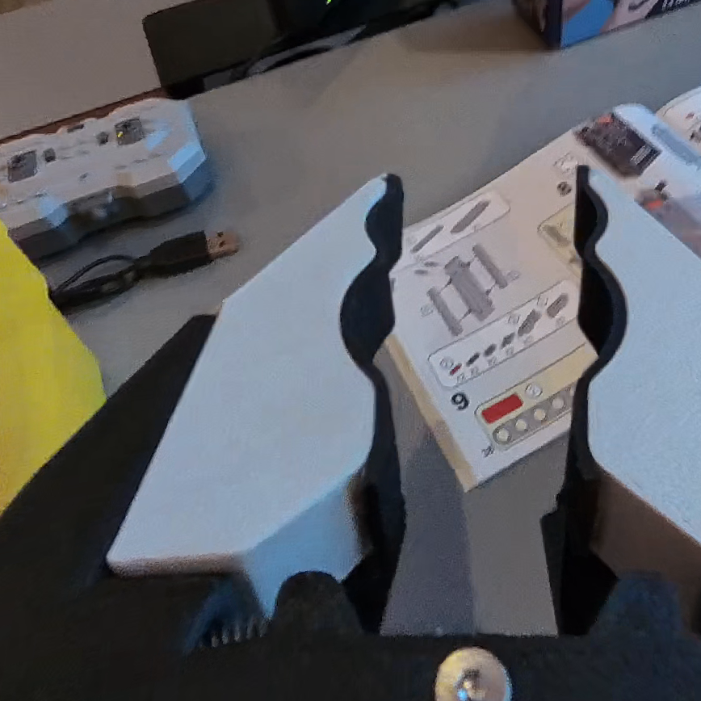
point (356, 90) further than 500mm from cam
no
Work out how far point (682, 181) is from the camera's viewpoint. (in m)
0.260m
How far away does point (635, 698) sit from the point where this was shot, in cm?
5.1cm
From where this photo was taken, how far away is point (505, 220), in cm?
29.0cm
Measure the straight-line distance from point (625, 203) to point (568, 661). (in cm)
8.1cm
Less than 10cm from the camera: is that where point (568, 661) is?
yes
